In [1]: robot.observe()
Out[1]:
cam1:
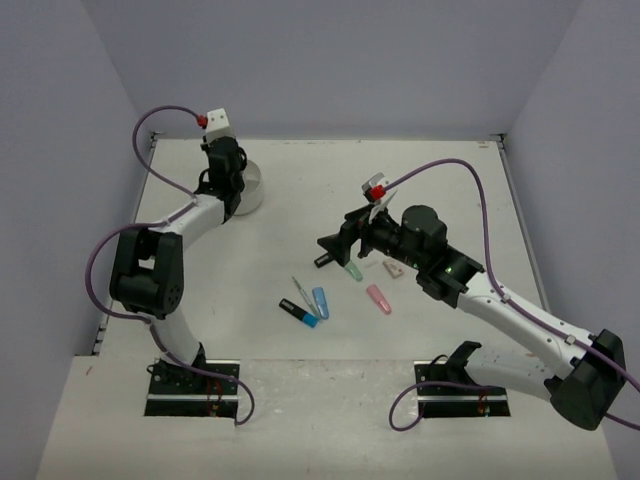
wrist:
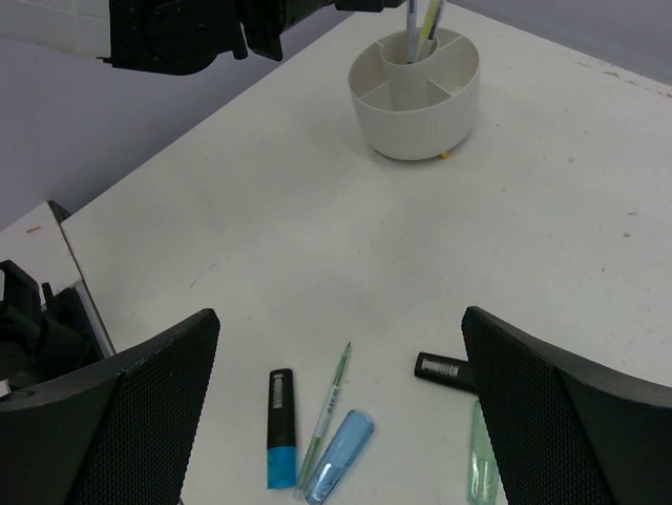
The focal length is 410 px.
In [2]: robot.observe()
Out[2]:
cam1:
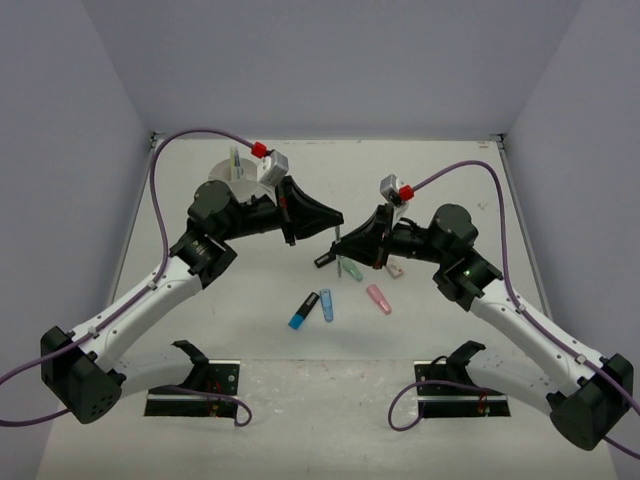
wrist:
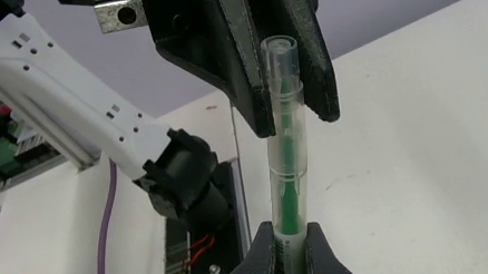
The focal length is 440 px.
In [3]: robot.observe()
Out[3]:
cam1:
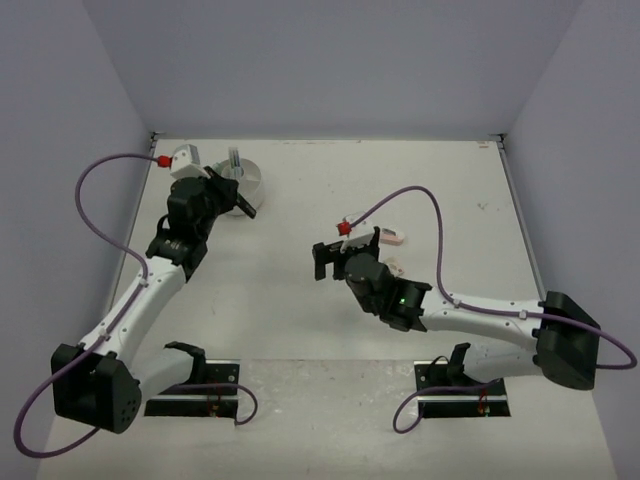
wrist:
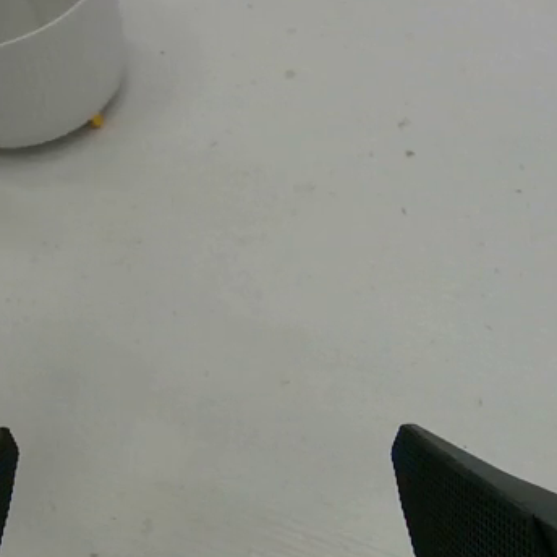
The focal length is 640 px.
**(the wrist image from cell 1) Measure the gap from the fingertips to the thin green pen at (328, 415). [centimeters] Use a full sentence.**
The gap between the jaw tips and the thin green pen at (328, 415) is about 26.8 cm.

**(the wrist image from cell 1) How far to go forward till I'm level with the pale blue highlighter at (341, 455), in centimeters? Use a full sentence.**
The fingertips would come level with the pale blue highlighter at (341, 455) after a forward move of 1.6 cm.

